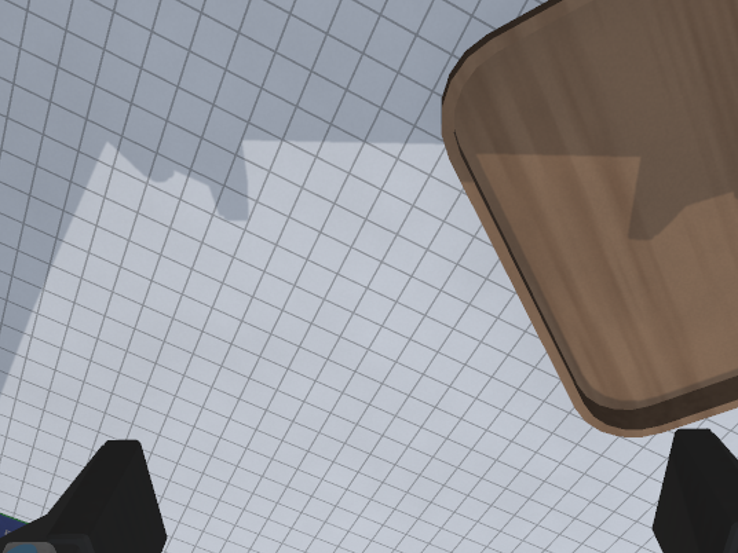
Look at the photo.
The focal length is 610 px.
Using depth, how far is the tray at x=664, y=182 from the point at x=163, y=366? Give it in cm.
The tray at x=664, y=182 and the point at x=163, y=366 sit about 16.0 centimeters from each other.
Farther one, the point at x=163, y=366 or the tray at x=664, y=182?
Given the point at x=163, y=366 and the tray at x=664, y=182, the farther one from the lens is the point at x=163, y=366.
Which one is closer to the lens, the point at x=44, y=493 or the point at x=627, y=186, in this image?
The nearer to the camera, of the point at x=44, y=493 and the point at x=627, y=186, is the point at x=627, y=186.
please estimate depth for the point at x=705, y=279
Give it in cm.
Looking through the camera, the point at x=705, y=279 is about 16.5 centimeters away.
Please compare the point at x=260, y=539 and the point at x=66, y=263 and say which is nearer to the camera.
Of the point at x=260, y=539 and the point at x=66, y=263, nearest the camera position is the point at x=66, y=263.
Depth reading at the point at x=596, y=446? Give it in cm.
The estimated depth of the point at x=596, y=446 from the camera is 19.9 centimeters.
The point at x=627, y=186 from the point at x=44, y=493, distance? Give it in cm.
From the point at x=627, y=186 to the point at x=44, y=493 it is 23.1 centimeters.
